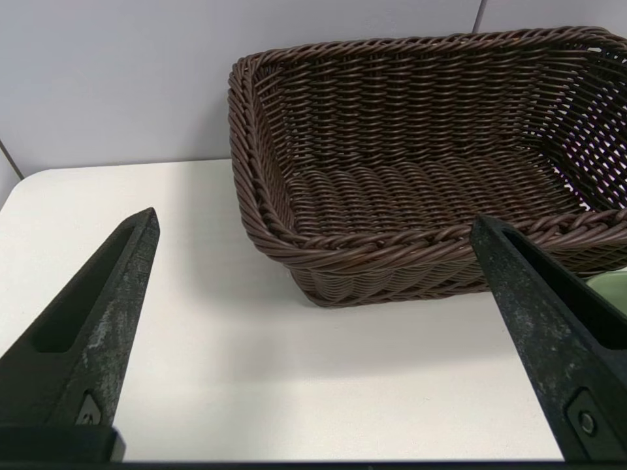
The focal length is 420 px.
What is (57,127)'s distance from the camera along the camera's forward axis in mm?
356

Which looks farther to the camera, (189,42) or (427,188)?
(427,188)

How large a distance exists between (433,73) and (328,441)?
0.273 meters

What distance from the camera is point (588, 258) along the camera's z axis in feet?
0.855

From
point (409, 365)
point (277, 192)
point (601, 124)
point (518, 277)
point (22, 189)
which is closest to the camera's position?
point (518, 277)

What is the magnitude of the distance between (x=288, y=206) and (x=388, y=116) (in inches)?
4.48

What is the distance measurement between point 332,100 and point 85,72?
19.9 cm

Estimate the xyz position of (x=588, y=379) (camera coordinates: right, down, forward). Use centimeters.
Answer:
(4.9, 2.6, 7.8)

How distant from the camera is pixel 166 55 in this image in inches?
12.64

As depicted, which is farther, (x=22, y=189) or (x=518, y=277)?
(x=22, y=189)

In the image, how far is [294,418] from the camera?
0.786ft

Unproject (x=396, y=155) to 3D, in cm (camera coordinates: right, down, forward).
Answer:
(7.1, -6.9, 37.3)

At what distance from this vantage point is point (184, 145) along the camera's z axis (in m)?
0.384

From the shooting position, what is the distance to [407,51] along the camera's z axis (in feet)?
1.043

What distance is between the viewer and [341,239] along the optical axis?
0.650ft

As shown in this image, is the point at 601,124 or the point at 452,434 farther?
the point at 601,124

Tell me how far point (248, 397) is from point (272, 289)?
0.079 meters

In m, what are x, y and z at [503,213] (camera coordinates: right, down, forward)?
(0.147, -0.016, 0.338)

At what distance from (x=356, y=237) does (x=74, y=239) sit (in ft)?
0.821

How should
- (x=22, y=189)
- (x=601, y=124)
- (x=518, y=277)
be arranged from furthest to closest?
(x=22, y=189)
(x=601, y=124)
(x=518, y=277)

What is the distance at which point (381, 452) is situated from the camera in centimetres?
22.9

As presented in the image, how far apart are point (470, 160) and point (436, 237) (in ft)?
0.674

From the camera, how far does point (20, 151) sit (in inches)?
14.49
